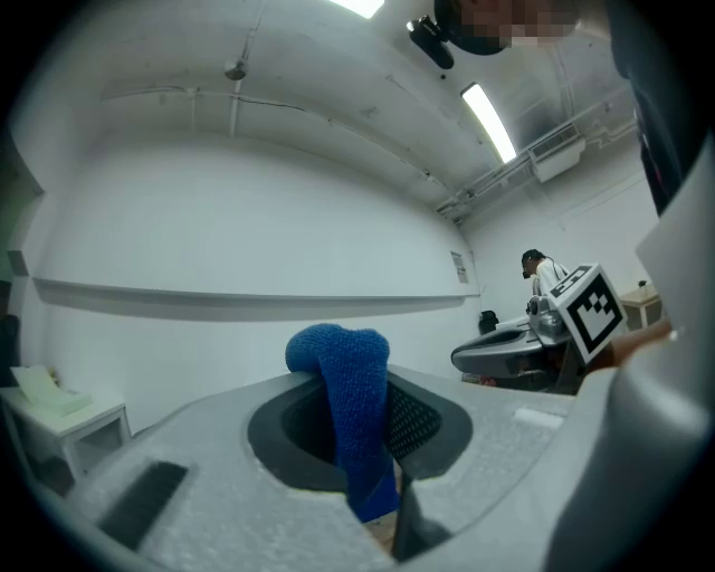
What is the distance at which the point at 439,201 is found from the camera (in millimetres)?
2695

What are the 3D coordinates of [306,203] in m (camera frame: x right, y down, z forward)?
(-0.452, -0.704, 1.388)

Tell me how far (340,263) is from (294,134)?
152.9 centimetres

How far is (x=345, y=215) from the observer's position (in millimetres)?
1587

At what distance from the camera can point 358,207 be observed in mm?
1724

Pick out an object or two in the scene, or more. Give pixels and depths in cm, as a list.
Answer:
- blue cloth (340, 384): 7.4 cm

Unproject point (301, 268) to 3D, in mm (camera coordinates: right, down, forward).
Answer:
(-406, -103, 1179)

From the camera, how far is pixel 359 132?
1.425 meters

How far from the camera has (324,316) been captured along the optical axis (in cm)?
131.7

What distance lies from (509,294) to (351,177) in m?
3.134

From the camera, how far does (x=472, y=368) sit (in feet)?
0.532

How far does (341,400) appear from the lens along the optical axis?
0.075 metres

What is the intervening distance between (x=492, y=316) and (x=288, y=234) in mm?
3310

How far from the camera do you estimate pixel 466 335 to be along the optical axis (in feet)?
7.602

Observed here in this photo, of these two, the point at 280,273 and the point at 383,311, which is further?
the point at 383,311

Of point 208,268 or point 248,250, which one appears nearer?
point 208,268

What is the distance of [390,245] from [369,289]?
639 millimetres

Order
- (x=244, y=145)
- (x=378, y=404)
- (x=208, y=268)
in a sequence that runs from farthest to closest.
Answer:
(x=244, y=145)
(x=208, y=268)
(x=378, y=404)
